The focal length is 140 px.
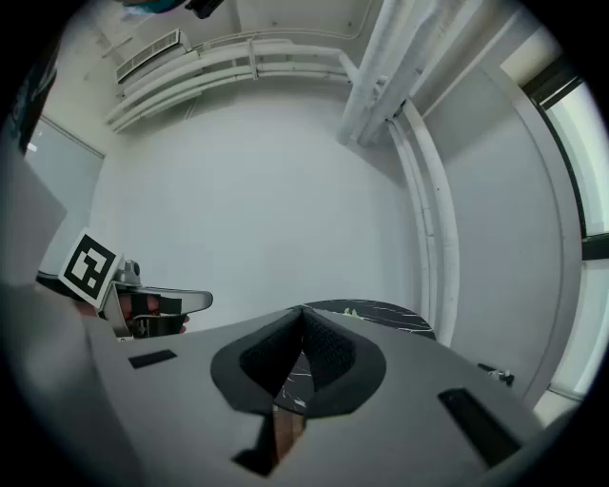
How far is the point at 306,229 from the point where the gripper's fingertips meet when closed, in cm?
88.2

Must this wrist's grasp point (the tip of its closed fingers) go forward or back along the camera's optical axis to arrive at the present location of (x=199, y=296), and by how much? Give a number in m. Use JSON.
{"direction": "forward", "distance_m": 0.051}

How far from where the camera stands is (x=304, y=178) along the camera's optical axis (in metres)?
1.005

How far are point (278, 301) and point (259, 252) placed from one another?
0.351 m

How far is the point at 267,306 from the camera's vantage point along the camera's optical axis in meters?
0.910

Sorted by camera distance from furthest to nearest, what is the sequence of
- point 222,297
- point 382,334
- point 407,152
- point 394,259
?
point 394,259 → point 222,297 → point 407,152 → point 382,334

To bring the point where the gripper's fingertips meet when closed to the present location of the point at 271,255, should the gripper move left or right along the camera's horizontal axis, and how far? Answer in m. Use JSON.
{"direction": "left", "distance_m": 0.210}

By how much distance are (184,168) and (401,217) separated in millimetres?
1879

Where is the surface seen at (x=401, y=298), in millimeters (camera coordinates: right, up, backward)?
(771, -450, -975)

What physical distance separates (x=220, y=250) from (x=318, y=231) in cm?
69.9

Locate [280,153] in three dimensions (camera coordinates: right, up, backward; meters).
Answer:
(-0.185, 0.683, -1.003)

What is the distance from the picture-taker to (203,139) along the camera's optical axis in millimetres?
967

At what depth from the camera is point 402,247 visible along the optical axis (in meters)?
1.010

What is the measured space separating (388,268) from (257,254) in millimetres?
963

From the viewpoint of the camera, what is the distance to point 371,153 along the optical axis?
107.1 cm

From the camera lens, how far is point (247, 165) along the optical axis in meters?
0.973

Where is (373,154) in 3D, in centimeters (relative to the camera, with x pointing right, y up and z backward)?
(60.4, 76.1, -107.1)

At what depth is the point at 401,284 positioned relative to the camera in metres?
0.985

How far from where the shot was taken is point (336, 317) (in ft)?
0.292

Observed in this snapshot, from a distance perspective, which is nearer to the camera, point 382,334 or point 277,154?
point 382,334

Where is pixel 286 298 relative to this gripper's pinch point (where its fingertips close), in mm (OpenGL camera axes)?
(-109, -327, -818)

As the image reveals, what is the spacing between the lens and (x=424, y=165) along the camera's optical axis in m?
0.638

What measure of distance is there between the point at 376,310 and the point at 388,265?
45.2 cm

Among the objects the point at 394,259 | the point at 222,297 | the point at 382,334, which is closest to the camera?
the point at 382,334

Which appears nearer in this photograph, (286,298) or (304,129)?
(286,298)

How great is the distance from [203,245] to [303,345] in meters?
1.098

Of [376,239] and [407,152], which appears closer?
[407,152]
